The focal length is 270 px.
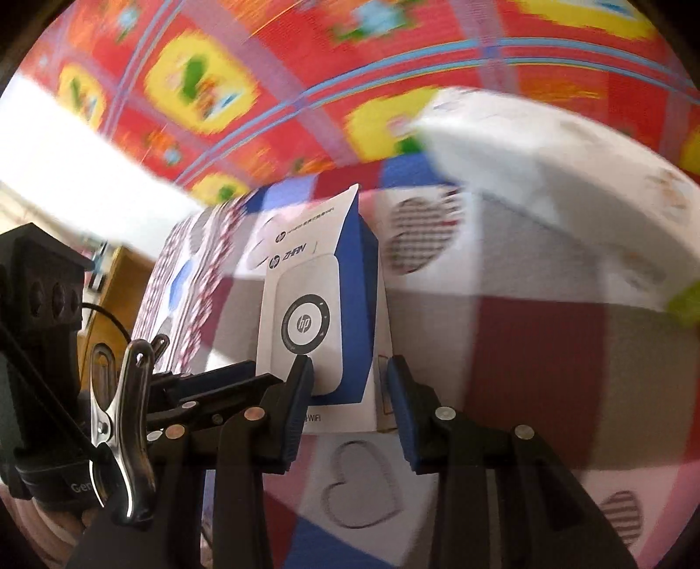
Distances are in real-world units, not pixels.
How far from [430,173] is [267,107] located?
14.5 cm

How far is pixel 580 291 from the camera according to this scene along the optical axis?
0.10m

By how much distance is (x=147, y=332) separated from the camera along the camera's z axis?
0.37m

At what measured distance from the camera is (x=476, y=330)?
0.404ft

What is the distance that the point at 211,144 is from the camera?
0.23m

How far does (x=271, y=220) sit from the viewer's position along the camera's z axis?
25.6cm

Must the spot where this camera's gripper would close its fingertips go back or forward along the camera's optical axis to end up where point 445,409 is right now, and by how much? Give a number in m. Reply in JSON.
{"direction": "back", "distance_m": 0.050}

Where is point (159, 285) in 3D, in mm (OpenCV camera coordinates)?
(-344, -15, 398)

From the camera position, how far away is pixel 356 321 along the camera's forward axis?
4.85 inches

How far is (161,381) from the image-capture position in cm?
11.9

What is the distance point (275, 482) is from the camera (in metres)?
0.15

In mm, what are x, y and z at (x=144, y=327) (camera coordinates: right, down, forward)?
(-376, 62, 384)

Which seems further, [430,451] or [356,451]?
[356,451]

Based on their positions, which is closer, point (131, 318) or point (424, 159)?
point (424, 159)

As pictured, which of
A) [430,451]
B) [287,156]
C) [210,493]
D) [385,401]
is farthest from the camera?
[287,156]

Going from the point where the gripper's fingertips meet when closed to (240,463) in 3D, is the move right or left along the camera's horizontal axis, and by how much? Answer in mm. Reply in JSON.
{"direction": "left", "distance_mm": 30}

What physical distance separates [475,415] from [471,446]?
0.05 meters

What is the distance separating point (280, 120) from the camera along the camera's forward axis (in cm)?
19.4

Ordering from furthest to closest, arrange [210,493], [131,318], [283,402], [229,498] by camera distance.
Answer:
[131,318] → [210,493] → [283,402] → [229,498]

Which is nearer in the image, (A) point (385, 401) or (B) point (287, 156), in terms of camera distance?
(A) point (385, 401)

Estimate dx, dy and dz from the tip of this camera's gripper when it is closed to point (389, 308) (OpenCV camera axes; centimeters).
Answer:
(2.1, -2.8, 2.5)

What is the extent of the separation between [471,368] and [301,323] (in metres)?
0.09

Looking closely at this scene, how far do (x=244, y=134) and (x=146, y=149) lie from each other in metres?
0.17

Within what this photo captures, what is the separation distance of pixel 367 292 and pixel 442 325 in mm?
44

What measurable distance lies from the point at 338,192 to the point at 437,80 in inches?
4.85

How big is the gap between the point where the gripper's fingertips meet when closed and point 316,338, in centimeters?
2.3

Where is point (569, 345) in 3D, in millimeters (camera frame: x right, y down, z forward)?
(102, 24, 94)
